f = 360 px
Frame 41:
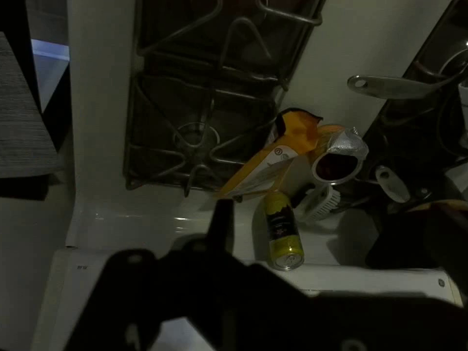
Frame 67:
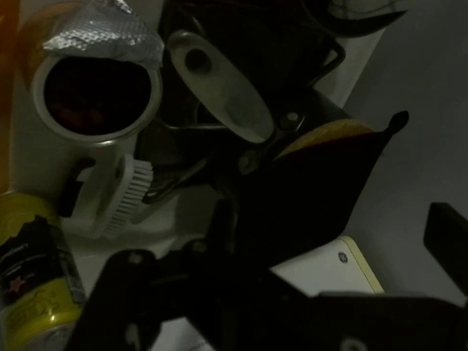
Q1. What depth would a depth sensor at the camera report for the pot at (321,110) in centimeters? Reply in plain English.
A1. 34.5 centimeters.

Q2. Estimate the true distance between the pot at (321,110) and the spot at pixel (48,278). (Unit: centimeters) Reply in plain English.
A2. ~27.0 centimeters

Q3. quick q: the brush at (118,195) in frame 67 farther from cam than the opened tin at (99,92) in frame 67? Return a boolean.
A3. True

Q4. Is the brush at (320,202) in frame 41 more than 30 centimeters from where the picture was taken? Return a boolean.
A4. True

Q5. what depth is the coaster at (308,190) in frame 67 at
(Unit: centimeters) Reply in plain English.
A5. Looks like 35.6 centimeters.

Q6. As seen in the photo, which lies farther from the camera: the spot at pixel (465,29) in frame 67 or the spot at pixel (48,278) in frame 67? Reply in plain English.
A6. That would be the spot at pixel (465,29) in frame 67.

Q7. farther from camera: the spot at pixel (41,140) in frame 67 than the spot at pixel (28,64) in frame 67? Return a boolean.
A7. True

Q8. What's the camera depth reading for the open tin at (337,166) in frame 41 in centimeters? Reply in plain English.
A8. I'd estimate 58.8 centimeters.

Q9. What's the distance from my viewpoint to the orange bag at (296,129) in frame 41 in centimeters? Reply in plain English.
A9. It's about 51.6 centimeters away.

